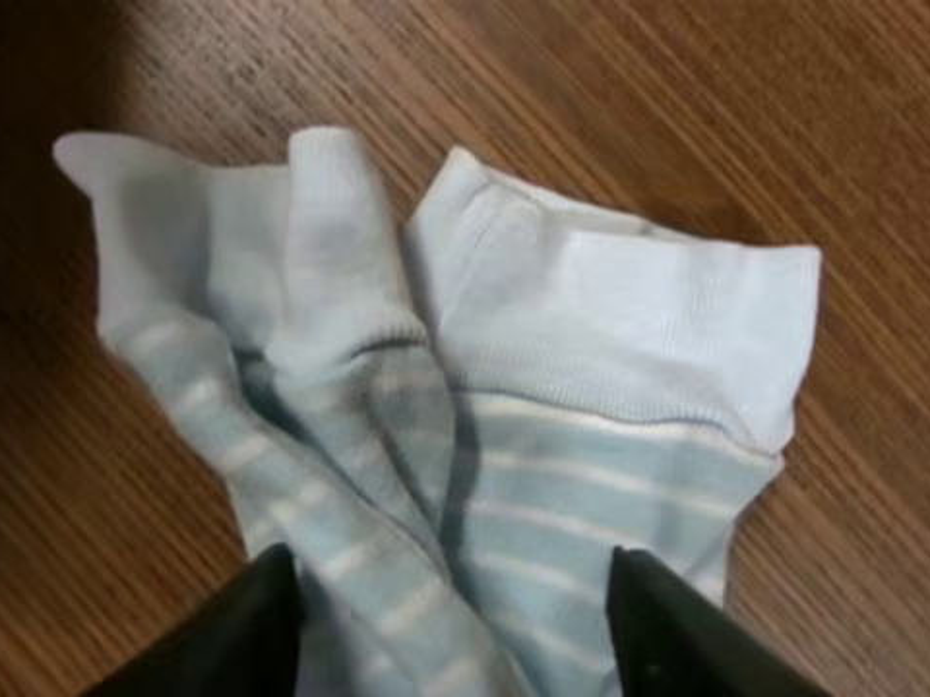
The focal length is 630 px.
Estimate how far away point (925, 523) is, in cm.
11.5
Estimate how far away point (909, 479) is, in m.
0.115
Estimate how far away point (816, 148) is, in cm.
11.6
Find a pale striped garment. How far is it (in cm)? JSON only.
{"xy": [516, 426], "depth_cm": 10.9}
